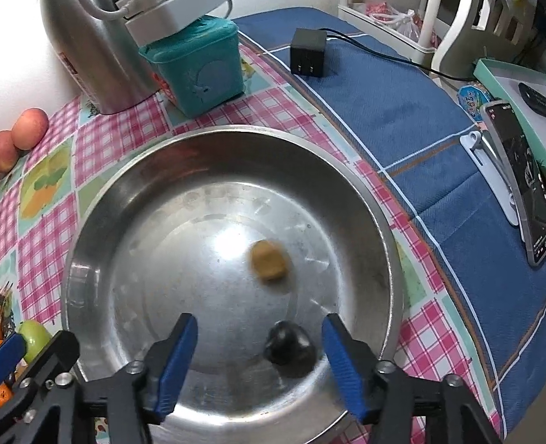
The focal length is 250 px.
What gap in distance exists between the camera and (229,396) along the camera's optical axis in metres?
0.133

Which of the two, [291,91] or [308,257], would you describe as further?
[291,91]

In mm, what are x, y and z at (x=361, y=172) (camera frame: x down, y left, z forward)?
(-41, -71, 195)

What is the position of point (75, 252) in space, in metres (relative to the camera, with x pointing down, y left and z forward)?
(0.018, 0.148, 0.147)

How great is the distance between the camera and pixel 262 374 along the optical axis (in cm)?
13.8

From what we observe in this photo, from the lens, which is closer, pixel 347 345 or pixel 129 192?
pixel 347 345

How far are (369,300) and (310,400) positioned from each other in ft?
0.231

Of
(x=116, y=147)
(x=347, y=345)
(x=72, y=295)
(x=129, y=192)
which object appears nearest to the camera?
(x=347, y=345)

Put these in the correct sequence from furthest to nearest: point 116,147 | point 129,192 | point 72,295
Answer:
point 116,147
point 129,192
point 72,295

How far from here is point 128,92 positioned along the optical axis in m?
0.239

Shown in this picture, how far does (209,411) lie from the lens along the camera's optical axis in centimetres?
12.8

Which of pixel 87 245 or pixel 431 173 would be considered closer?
pixel 87 245

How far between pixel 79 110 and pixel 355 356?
0.444m

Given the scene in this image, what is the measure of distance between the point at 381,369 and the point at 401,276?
7.4 cm

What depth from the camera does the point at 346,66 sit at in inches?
10.18

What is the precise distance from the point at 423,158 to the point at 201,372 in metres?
0.253

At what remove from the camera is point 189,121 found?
0.756 ft

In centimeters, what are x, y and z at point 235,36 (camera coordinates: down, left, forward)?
(-16.4, 2.9, 17.5)

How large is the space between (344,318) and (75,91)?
0.507 meters

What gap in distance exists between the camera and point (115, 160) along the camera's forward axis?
0.217 metres

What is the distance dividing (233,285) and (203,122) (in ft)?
0.527

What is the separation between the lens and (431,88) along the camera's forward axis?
248 mm

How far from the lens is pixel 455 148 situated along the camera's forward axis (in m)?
0.207
